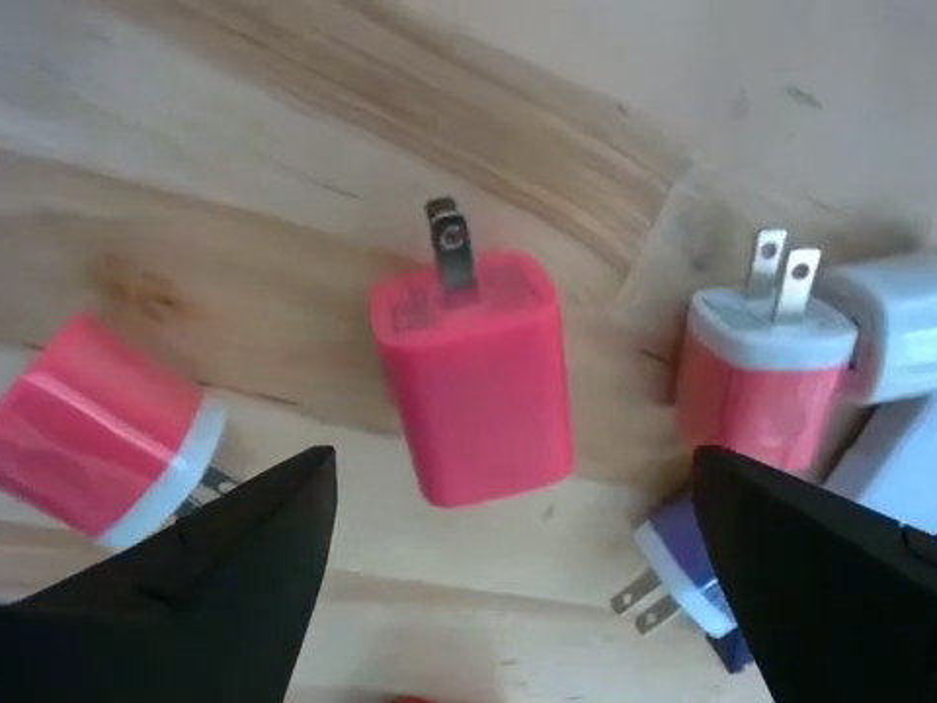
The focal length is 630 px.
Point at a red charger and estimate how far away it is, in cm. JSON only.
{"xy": [473, 383], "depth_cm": 10.9}
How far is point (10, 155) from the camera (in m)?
0.110
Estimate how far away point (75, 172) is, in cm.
11.3
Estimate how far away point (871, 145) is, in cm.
13.8
